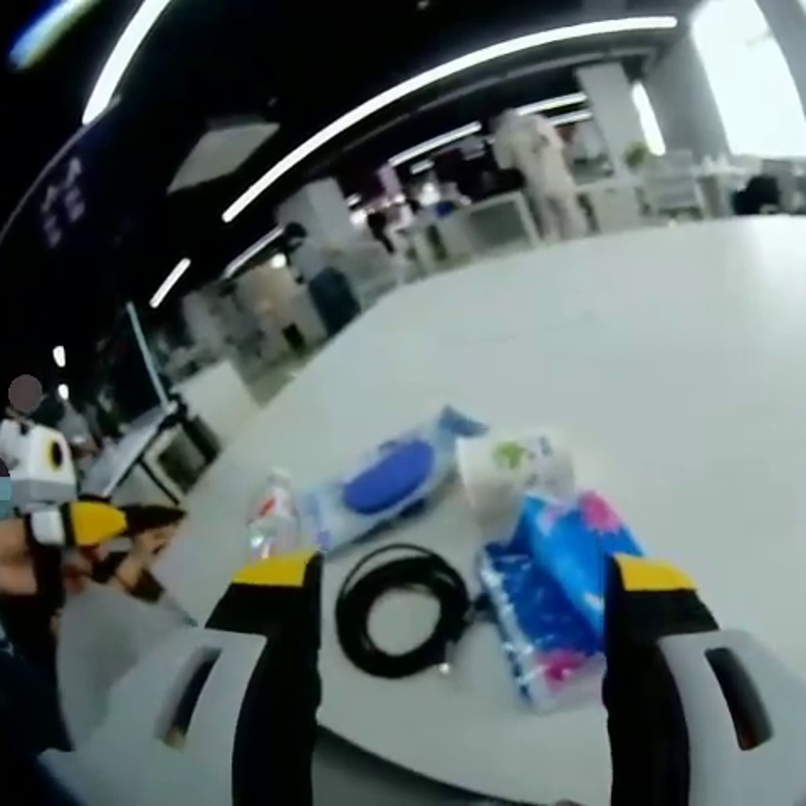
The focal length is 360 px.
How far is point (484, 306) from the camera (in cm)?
73.1
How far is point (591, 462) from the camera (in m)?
0.29
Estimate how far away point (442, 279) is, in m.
1.11
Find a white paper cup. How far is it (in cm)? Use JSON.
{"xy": [501, 465], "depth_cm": 25.3}
